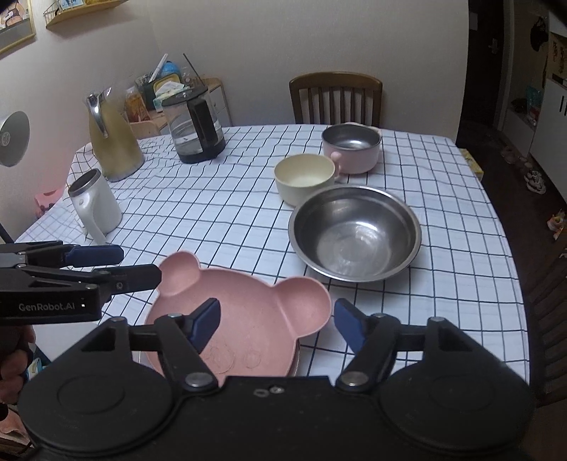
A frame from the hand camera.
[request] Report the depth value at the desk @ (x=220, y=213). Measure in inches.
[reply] 19.3
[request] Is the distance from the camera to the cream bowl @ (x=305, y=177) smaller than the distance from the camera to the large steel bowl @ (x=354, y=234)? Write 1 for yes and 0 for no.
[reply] 0
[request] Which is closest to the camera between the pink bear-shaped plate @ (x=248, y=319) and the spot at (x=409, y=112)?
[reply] pink bear-shaped plate @ (x=248, y=319)
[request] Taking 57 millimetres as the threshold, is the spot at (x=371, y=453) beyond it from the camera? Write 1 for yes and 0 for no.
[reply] 0
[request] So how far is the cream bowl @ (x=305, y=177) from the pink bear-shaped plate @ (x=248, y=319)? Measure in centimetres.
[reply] 31.4
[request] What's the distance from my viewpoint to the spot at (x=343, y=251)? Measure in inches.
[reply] 15.3
